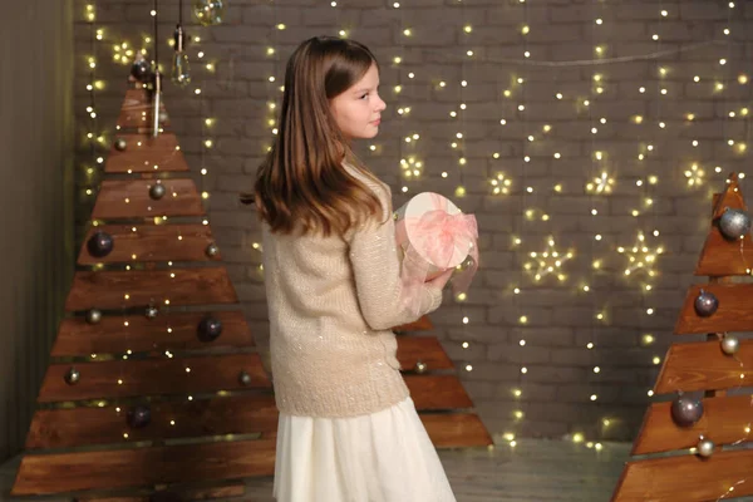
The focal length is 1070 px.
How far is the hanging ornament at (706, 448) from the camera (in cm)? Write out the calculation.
Edges: (709, 439), (701, 457)
True size ≈ 6.1 cm
Size in the image = √((709 - 701)² + (457 - 439)²) = 20 px
Distance = focal length · true size / size in the image = 1070 · 6.1 / 20 = 326.4 cm
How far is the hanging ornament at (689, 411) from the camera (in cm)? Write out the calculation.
Edges: (686, 394), (686, 427)
True size ≈ 10.1 cm
Size in the image = 427 - 394 = 33 px
Distance = focal length · true size / size in the image = 1070 · 10.1 / 33 = 327.5 cm
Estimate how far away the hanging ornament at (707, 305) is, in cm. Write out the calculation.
Edges: (701, 289), (701, 317)
True size ≈ 8.7 cm
Size in the image = 317 - 289 = 28 px
Distance = focal length · true size / size in the image = 1070 · 8.7 / 28 = 332.5 cm
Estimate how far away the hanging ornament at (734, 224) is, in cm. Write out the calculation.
Edges: (717, 224), (750, 224)
True size ≈ 10.0 cm
Size in the image = 750 - 717 = 33 px
Distance = focal length · true size / size in the image = 1070 · 10.0 / 33 = 324.2 cm
